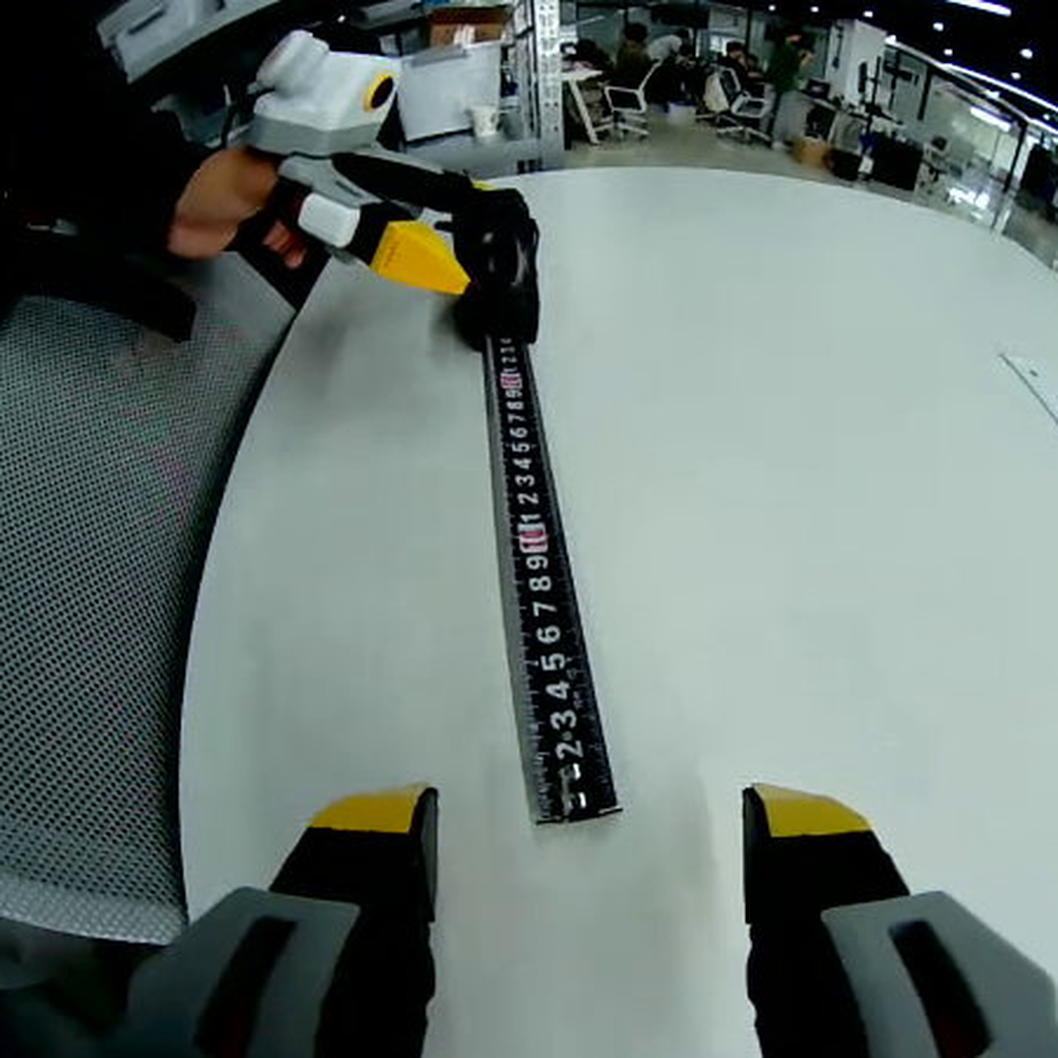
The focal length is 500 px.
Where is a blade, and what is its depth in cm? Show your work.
Location: (537, 570)
Edges: (501, 586), (570, 572)
Span in the image = √((570 - 501)² + (586 - 572)²) = 70 px
Physical span ≈ 2.6 cm
Depth = focal length × physical span / span in the image = 500 × 2.6 / 70 = 18.6 cm
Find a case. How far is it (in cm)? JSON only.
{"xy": [499, 262], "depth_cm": 23.0}
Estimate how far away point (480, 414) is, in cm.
24.1
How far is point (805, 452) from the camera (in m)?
0.222
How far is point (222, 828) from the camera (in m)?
0.138
